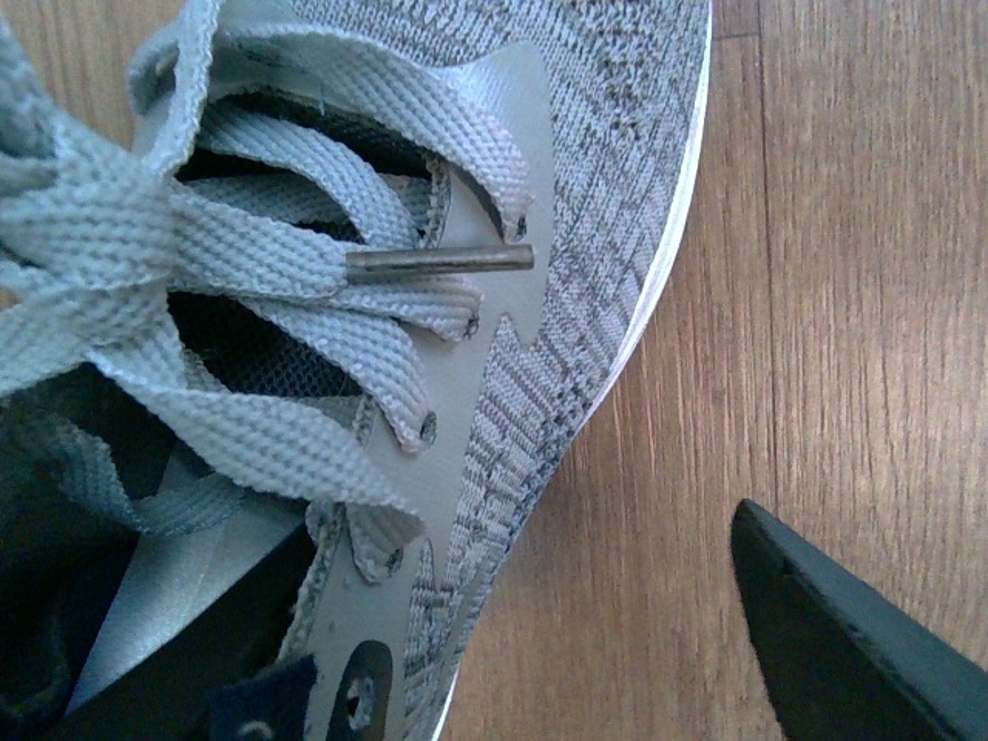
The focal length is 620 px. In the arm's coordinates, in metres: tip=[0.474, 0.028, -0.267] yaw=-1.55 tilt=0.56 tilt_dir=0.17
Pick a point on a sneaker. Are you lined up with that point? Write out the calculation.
Sneaker: pixel (317, 328)
Where the gripper would land: (542, 514)
Gap right in the image ≈ -0.023 m
Gap up in the image ≈ 0.025 m
Image right, in the arm's axes = (cos(yaw), sin(yaw)) = (cos(-1.55), sin(-1.55)) = (0.021, -1.000)
Image up, in the arm's axes = (-sin(yaw), cos(yaw)) = (1.000, 0.021)
Move = gap right * image right + gap up * image up = -0.023 * (0.021, -1.000) + 0.025 * (1.000, 0.021) = (0.025, 0.024) m
Goal = tip + move = (0.474, 0.028) + (0.025, 0.024) = (0.499, 0.052) m
Distance to move = sqrt(0.025^2 + 0.024^2) = 0.035 m
Lined up (within 0.02 m)? 0.035 >= 0.02, so no
